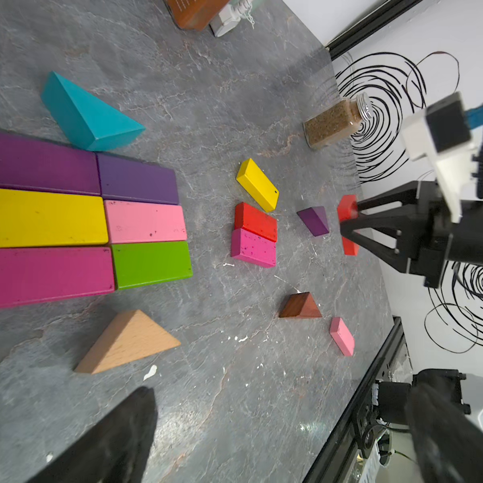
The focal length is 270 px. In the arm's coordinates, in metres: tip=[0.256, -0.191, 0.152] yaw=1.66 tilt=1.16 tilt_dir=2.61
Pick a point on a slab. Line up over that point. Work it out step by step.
Slab: pixel (21, 275)
Where the gripper would land: (102, 379)
Offset right in the image ≈ -0.057 m
Offset up in the image ≈ 0.050 m
Image right, in the arm's axes = (cos(yaw), sin(yaw)) = (cos(1.66), sin(1.66)) = (-0.089, 0.996)
Image up, in the arm's axes = (-sin(yaw), cos(yaw)) = (-0.996, -0.089)
Move = offset right × image right + offset up × image up = -0.057 × (-0.089, 0.996) + 0.050 × (-0.996, -0.089) = (-0.045, -0.061) m
Target = tip + move = (0.256, -0.191) + (-0.045, -0.061) = (0.211, -0.252) m
Distance to move = √((-0.045)² + (-0.061)²) = 0.076 m
Lined up already (within 0.02 m)? 0.076 ≥ 0.02, so no
